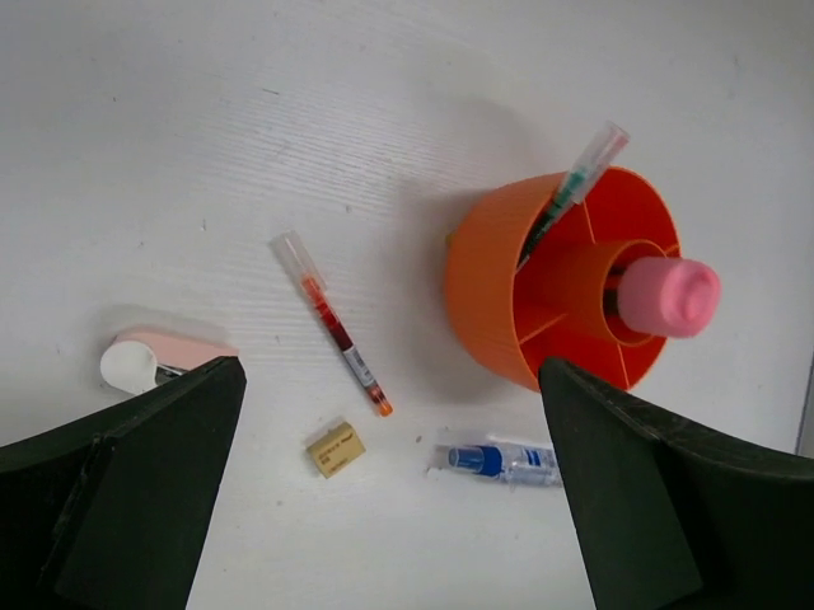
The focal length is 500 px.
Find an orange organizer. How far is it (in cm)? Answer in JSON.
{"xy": [580, 259], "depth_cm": 28.5}
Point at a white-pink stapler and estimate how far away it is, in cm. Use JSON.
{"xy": [145, 356], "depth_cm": 25.3}
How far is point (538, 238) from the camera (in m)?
0.284
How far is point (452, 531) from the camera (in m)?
0.392
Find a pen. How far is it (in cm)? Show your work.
Position in the image: (289, 248)
Edge pixels: (281, 235), (386, 415)
Span in the image = sqrt((386 - 281)^2 + (415 - 235)^2) = 208 px
True span: about 13.9 cm
Distance from the camera = focal length * true span / span in the image = 500 * 13.9 / 208 = 33.4 cm
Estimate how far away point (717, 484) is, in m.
0.065
